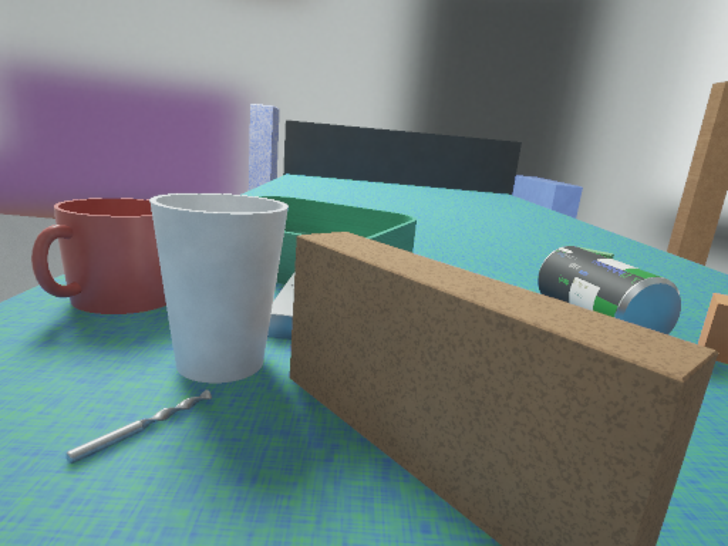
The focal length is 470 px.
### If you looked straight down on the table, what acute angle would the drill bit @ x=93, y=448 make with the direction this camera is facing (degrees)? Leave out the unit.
34

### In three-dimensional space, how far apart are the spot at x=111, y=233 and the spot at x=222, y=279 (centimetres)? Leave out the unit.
14.8

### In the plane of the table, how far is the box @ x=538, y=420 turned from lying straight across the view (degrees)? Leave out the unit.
49

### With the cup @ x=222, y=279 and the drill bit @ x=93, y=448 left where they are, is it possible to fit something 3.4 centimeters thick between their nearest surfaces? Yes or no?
no

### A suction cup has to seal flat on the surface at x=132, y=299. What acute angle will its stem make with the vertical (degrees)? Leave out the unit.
84

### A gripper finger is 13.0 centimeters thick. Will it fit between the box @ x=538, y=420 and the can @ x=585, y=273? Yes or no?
yes

